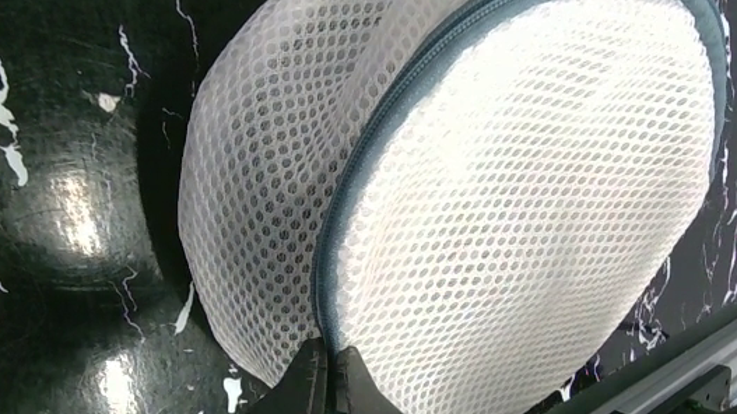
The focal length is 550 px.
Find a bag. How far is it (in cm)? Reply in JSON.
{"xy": [449, 150], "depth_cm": 13.5}
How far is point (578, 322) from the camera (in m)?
0.204
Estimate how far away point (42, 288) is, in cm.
16.5
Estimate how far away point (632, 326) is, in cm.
39.2
